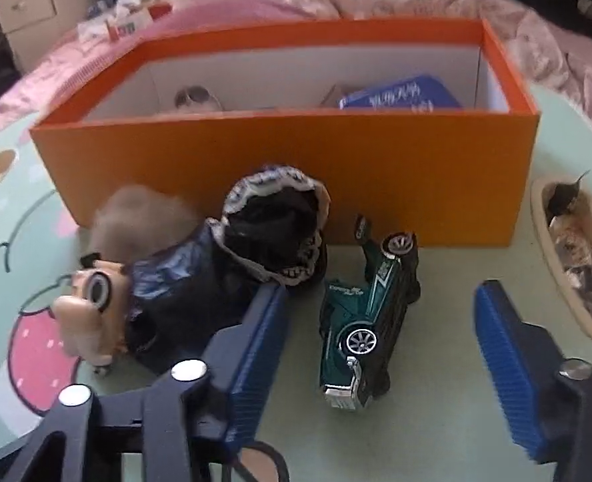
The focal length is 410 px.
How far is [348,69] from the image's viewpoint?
0.24m

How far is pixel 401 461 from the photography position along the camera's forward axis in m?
0.12

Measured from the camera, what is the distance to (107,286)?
139 mm

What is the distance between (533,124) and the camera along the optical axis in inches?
4.72

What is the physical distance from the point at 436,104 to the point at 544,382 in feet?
0.53

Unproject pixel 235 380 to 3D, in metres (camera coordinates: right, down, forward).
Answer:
(-0.013, 0.028, 0.080)

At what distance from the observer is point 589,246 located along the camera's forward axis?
16.3cm

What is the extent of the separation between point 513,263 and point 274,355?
0.12m

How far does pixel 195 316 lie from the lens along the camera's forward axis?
0.423 ft

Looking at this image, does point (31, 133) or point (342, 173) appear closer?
point (342, 173)

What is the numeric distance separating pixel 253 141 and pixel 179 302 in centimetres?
6.3

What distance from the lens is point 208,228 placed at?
14.0cm

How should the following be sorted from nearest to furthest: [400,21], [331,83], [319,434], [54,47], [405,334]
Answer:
[319,434], [405,334], [400,21], [331,83], [54,47]

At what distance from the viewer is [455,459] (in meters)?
0.11

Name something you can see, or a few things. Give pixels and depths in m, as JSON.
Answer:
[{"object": "green toy car", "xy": [368, 318], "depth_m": 0.123}, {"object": "blue book", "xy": [408, 95], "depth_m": 0.192}]

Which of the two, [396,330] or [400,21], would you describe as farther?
[400,21]

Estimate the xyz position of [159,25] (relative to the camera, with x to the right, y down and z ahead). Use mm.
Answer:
(-158, -222, 385)
